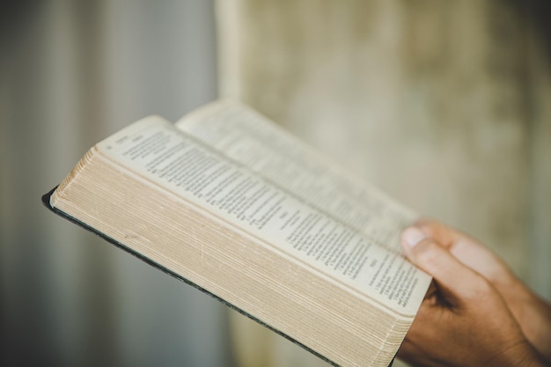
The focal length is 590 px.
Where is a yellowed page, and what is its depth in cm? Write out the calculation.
Pixel: (266, 212)
Endpoints: (118, 133), (422, 297)
Size in the image = √((422 - 118)² + (297 - 133)²) = 345 px
Actual size ≈ 19.5 cm
Distance from the camera = focal length × actual size / size in the image = 590 × 19.5 / 345 = 33.3 cm
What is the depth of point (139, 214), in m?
0.316
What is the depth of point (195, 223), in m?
0.315
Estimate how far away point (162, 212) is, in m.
0.315
